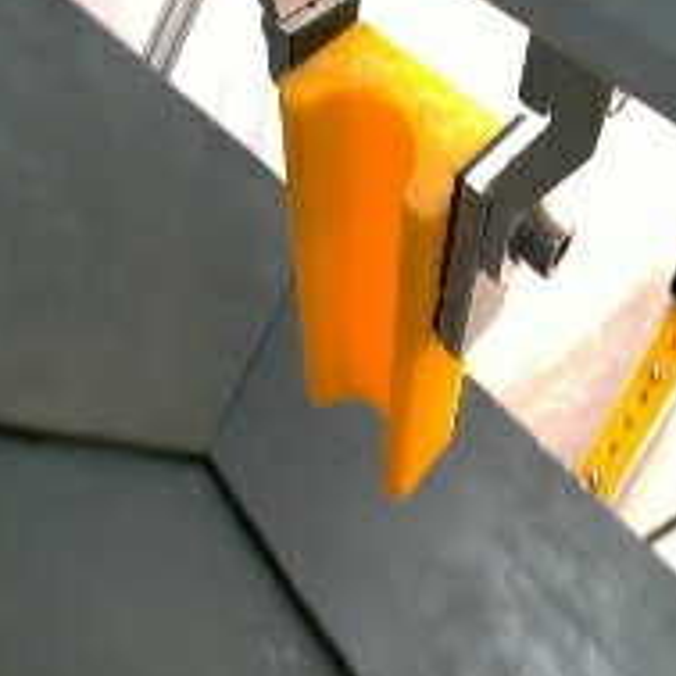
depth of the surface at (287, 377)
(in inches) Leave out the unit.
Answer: 17.8
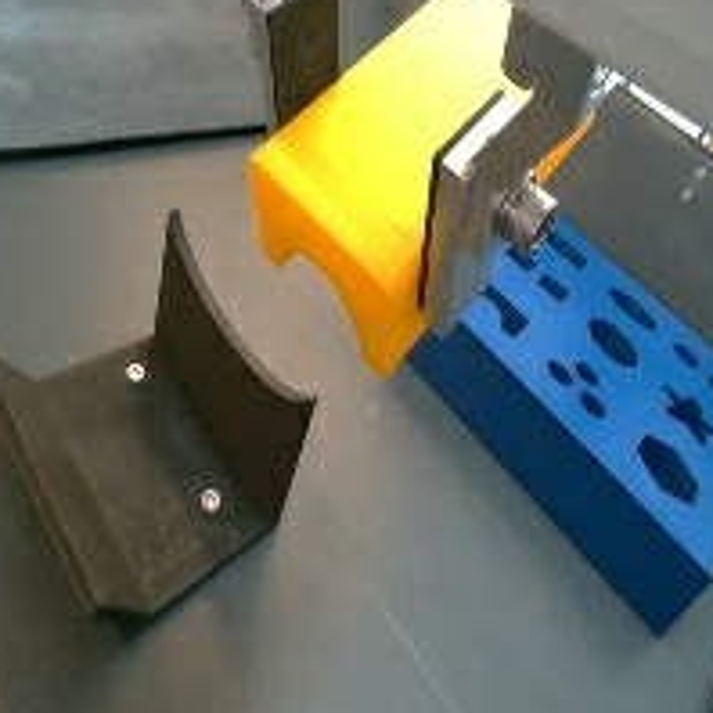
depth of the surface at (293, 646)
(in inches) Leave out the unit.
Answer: 10.6
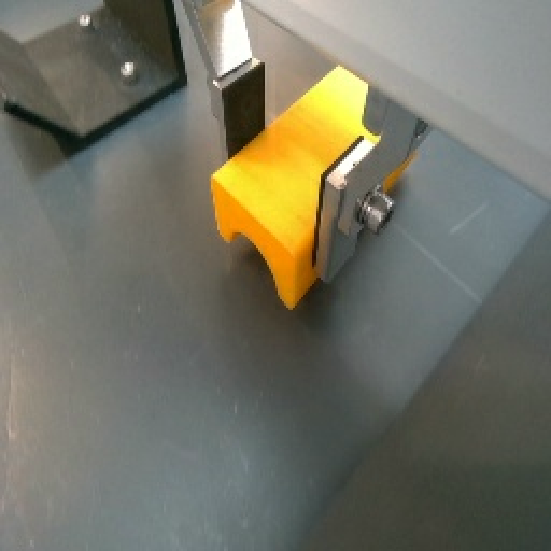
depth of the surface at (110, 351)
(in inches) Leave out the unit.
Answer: 5.7
